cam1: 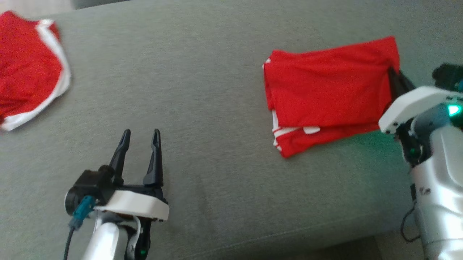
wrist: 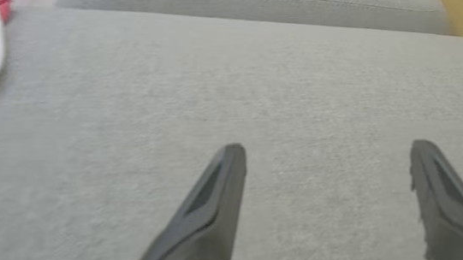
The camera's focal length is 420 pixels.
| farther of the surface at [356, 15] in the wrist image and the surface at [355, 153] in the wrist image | surface at [356, 15] in the wrist image |
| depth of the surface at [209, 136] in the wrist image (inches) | 9 |
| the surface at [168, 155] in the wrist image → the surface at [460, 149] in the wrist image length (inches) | 7 |
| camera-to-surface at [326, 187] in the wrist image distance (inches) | 8 |
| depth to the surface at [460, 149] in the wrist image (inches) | 9 |
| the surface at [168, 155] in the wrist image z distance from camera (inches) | 9 |
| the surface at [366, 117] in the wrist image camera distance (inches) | 10 |
